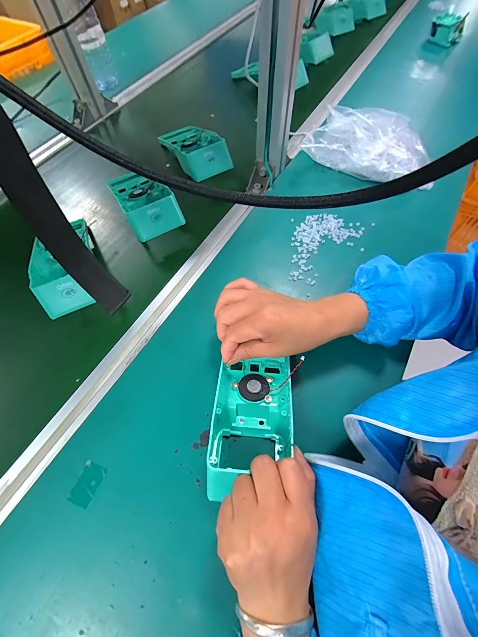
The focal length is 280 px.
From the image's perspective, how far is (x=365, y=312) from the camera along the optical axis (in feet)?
1.01

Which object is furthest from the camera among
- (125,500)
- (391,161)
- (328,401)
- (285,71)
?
(391,161)

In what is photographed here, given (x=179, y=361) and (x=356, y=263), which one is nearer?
(x=179, y=361)

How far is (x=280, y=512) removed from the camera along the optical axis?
209 millimetres

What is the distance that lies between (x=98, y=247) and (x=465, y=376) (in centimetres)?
50.0

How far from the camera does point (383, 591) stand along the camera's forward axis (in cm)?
19.6

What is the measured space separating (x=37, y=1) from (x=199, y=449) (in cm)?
75.1

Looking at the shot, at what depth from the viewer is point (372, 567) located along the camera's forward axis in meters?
0.20

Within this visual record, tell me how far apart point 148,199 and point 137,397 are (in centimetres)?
32.9

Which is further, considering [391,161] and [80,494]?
[391,161]

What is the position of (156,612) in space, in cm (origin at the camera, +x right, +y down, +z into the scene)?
(-7.3, 26.1, 24.8)

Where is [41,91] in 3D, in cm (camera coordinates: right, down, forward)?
(-46.4, -53.3, 65.4)

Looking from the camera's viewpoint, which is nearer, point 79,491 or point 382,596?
point 382,596

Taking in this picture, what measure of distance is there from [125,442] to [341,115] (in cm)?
62.0

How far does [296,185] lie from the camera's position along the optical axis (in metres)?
0.48

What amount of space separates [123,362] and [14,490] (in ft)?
0.55

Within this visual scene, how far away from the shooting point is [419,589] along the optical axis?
7.24 inches

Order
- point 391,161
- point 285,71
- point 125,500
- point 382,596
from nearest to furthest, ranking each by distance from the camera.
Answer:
point 382,596
point 125,500
point 285,71
point 391,161

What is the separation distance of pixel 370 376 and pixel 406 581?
197 millimetres

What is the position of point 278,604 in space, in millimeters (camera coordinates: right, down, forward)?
(29, 211, 206)

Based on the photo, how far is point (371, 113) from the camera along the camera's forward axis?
487mm

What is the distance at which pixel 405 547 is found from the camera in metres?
0.20

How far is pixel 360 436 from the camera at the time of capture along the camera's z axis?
11.25 inches
